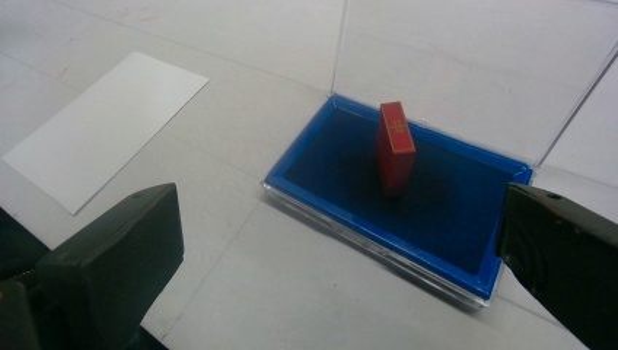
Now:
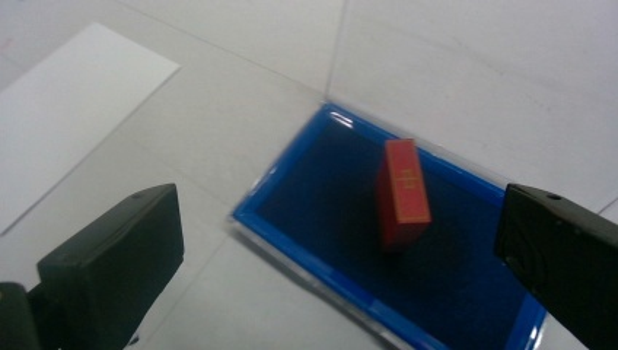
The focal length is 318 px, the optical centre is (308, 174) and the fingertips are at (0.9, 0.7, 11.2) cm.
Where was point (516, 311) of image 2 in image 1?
[491, 230]
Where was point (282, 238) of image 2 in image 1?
[306, 193]
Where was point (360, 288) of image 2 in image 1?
[373, 224]
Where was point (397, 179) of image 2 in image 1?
[390, 128]
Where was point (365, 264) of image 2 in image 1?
[374, 207]
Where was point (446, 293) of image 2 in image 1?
[437, 222]
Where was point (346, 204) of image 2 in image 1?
[354, 166]
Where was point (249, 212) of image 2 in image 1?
[279, 176]
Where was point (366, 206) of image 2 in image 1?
[370, 166]
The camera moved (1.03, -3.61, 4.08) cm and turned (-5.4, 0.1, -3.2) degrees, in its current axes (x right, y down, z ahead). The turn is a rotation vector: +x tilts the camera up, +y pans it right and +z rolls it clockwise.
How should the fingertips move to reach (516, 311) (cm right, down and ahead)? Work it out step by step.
Same point in image 1: (491, 230)
Lens distortion: small
Without the rotation = (491, 230) rotated by (5.4, -0.1, 3.2) degrees = (485, 209)
Disparity in y = 209 - 311 = -102 px
Pixels from centre = 209 - 174 = 35 px
Depth = (focal length * move down - pixels from centre * move ahead) / disparity = (318 * (-3.61) - 35 * 4.08) / (-102) = (-1147.98 - 142.8) / (-102) = -1290.78 / (-102) = 12.7 cm
Right of the camera: about 8.5 cm
Down from the camera: about 5.5 cm
Offset = (right, down, depth) - fingertips = (8.5, 5.5, 12.7) - (0.9, 0.7, 11.2) = (7.6, 4.8, 1.5) cm
Is that point where the fingertips would close? no
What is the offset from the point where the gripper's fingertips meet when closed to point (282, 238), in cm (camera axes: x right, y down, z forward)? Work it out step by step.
Same point in image 1: (306, 193)
Lens distortion: small
Without the rotation = (306, 193) rotated by (5.4, -0.1, 3.2) degrees = (305, 163)
Disparity in y = 163 - 238 = -75 px
Pixels from centre = 163 - 174 = -11 px
Depth = (focal length * move down - pixels from centre * move ahead) / disparity = (318 * (-3.61) - (-11) * 4.08) / (-75) = (-1147.98 - (-44.88)) / (-75) = -1103.1 / (-75) = 14.7 cm
Right of the camera = (x - centre x) * depth / focal length = (282 - 308) * 14.7 / 318 = -1.2 cm
Down from the camera = (y - centre y) * depth / focal length = (238 - 174) * 14.7 / 318 = 3.0 cm
Offset = (right, down, depth) - fingertips = (-1.2, 3.0, 14.7) - (0.9, 0.7, 11.2) = (-2.1, 2.3, 3.5) cm
Is that point where the fingertips would close? no
